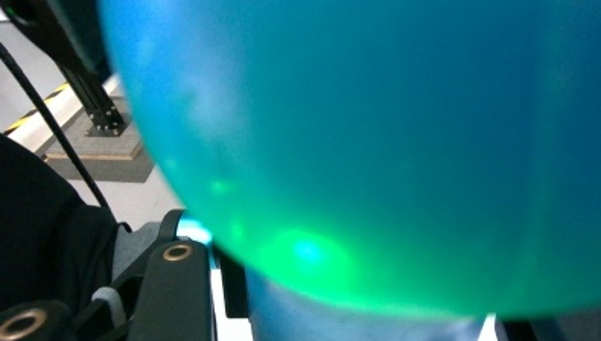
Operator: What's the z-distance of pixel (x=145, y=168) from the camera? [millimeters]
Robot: Estimated at 1332 mm.
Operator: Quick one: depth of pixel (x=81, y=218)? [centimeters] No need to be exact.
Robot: It's roughly 36 cm from the lens.
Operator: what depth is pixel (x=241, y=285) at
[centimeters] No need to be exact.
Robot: The camera is 9 cm from pixel (x=241, y=285).
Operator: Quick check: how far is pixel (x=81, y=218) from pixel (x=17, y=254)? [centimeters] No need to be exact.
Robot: About 8 cm, straight-line.
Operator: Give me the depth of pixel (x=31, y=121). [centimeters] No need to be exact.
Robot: It's roughly 166 cm from the lens.
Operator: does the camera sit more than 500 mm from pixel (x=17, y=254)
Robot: No.
